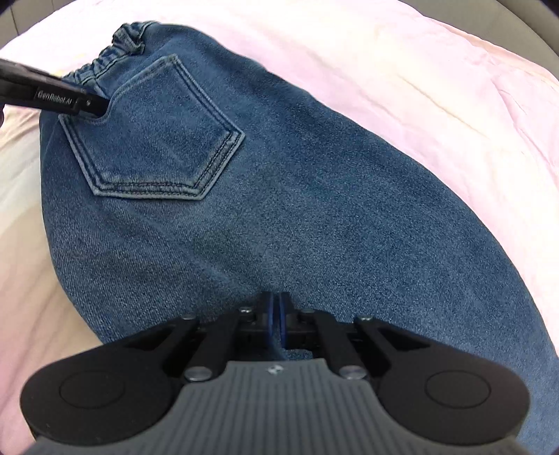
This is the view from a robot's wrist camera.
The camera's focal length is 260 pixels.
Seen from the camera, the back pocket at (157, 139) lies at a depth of 14.8 centimeters.
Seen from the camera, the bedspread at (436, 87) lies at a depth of 26.4 centimeters.
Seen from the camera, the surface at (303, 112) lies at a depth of 17.9 centimeters.
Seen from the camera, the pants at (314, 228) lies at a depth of 14.8 centimeters.
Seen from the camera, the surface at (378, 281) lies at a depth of 14.1 centimeters.
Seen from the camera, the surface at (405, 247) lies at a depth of 14.9 centimeters.
